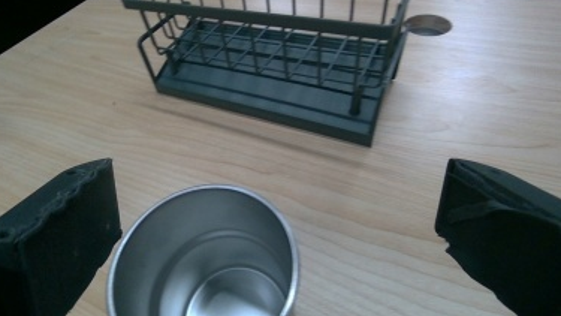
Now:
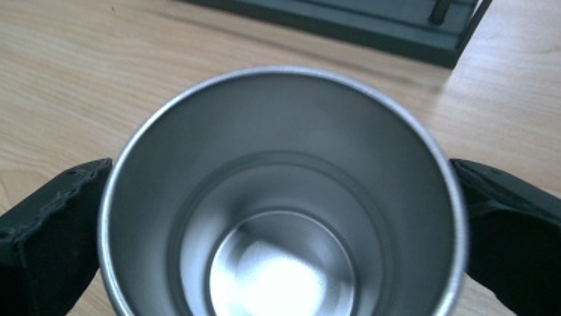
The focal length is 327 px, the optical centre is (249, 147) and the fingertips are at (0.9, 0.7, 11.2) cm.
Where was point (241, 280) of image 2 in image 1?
out of view
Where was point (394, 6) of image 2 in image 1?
[325, 101]
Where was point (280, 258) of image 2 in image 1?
[237, 304]
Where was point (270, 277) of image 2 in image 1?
out of view
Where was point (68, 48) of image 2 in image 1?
[78, 139]
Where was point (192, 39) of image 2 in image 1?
[175, 128]
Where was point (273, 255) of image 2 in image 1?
[232, 302]
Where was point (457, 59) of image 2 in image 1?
[371, 140]
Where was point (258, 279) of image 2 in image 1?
out of view
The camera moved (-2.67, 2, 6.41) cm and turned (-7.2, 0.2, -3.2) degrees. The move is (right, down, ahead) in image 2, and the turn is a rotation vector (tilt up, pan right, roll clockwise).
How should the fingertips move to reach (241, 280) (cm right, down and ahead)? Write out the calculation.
Match in image 1: out of view, so can't triangulate
Depth ≈ 12.2 cm
Right of the camera = (x − centre x) × depth / focal length = (241 − 249) × 12.2 / 327 = -0.3 cm
Down from the camera = (y − centre y) × depth / focal length = (280 − 147) × 12.2 / 327 = 5.0 cm
Offset = (right, down, depth) − fingertips = (-0.3, 5.0, 12.2) − (0.9, 0.7, 11.2) = (-1.2, 4.3, 1.0) cm
Between the fingers? no
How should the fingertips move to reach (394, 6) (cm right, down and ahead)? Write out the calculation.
Match in image 1: (325, 101)
Lens distortion: small
Without the rotation = (325, 101) rotated by (7.2, -0.2, 3.2) degrees = (329, 63)
Shift in x = 329 − 394 = -65 px
Pixels from centre = 329 − 249 = 80 px
Depth = (focal length × move right − pixels from centre × move ahead) / shift = (327 × (-2.67) − 80 × 6.41) / (-65) = (-873.09 − 512.8) / (-65) = -1385.89 / (-65) = 21.3 cm
Right of the camera = (x − centre x) × depth / focal length = (394 − 249) × 21.3 / 327 = 9.4 cm
Down from the camera = (y − centre y) × depth / focal length = (6 − 147) × 21.3 / 327 = -9.2 cm
Offset = (right, down, depth) − fingertips = (9.4, -9.2, 21.3) − (0.9, 0.7, 11.2) = (8.5, -9.9, 10.1) cm
Between the fingers? no
